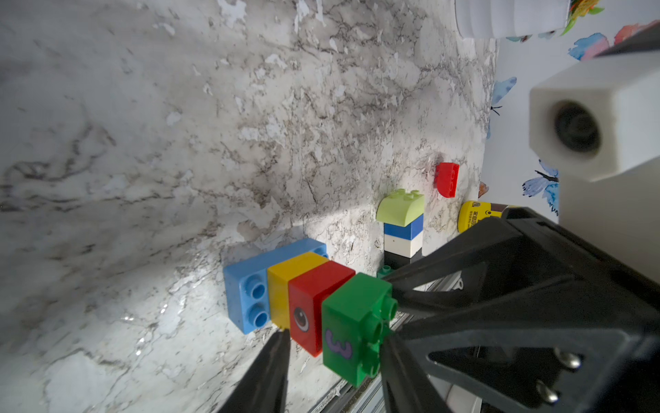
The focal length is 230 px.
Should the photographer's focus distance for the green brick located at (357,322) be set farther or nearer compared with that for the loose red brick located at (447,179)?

nearer

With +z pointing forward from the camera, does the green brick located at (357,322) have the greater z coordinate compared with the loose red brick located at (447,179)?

no

